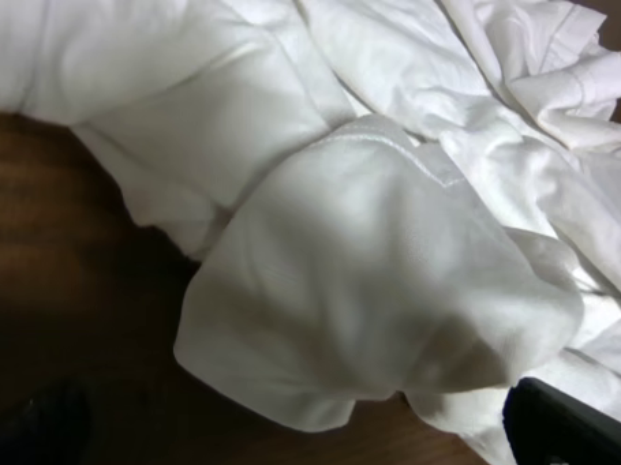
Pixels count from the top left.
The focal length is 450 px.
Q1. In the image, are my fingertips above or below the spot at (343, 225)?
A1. below

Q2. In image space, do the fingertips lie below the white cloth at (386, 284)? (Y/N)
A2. Y

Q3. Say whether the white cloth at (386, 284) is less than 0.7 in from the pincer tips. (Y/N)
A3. N

